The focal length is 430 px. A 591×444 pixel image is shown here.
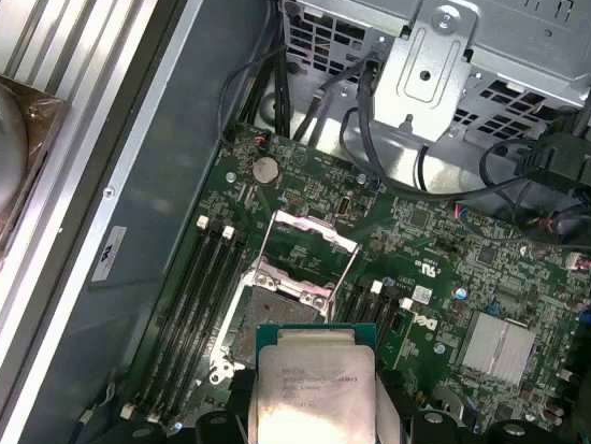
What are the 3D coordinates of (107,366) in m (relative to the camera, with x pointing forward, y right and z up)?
(0.290, -0.129, -0.099)

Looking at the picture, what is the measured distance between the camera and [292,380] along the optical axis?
0.15 m

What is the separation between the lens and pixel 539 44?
0.25 metres

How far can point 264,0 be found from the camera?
0.30 metres

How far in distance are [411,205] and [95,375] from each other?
250 millimetres

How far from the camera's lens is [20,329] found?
17.6cm

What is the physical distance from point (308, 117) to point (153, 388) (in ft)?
0.79

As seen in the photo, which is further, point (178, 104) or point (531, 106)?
point (531, 106)

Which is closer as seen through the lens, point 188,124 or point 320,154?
point 188,124

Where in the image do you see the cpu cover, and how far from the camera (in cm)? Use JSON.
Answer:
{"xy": [297, 222], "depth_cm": 27.9}

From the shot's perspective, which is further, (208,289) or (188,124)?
(208,289)

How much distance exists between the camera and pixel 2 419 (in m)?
0.17

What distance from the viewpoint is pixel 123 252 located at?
0.23m

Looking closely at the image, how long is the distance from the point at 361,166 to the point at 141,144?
18.4cm

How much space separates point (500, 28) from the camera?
0.25m

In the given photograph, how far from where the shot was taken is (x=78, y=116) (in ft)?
1.18

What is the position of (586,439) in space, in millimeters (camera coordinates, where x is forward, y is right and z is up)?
(289, 198, -148)

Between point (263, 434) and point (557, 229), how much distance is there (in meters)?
0.28
